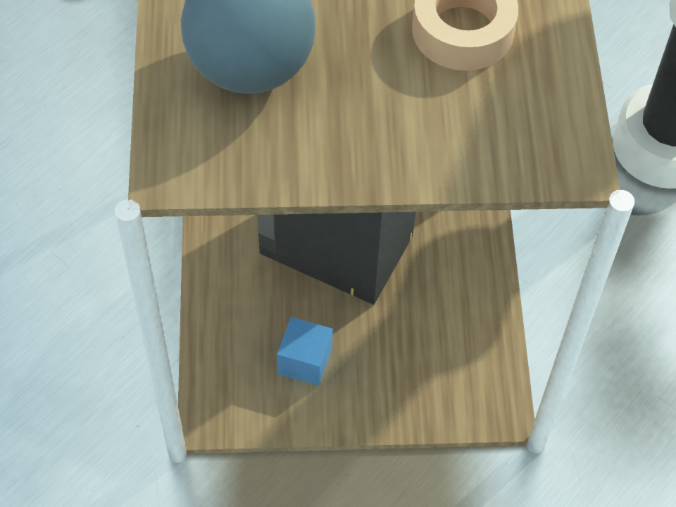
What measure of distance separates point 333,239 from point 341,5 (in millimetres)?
231

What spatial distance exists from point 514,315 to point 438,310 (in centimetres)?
5.4

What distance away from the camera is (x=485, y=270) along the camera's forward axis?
1.009m

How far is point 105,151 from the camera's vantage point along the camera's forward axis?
1.065 metres

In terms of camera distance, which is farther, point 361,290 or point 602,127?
point 361,290

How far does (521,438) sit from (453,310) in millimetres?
105

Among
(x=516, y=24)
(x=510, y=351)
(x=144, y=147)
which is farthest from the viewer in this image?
(x=510, y=351)

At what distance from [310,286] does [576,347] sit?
0.814 feet

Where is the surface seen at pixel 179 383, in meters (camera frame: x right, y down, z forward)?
(-0.108, 0.089, 0.959)

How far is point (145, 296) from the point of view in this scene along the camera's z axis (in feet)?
2.430

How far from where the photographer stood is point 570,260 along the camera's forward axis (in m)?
1.022

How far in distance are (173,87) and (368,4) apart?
4.54 inches

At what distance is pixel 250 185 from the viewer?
2.257 feet

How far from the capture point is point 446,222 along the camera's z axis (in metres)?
1.030

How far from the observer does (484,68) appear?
28.65 inches

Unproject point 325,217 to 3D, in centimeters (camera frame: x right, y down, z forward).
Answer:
(-0.8, -2.3, 92.6)

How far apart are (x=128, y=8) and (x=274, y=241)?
272 mm

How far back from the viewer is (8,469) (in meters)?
0.932

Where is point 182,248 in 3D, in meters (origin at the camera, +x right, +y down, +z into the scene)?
(-0.113, -0.003, 1.014)

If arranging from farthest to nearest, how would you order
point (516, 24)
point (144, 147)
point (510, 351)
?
point (510, 351)
point (516, 24)
point (144, 147)

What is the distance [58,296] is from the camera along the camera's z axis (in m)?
1.000

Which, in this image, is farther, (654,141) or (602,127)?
(654,141)
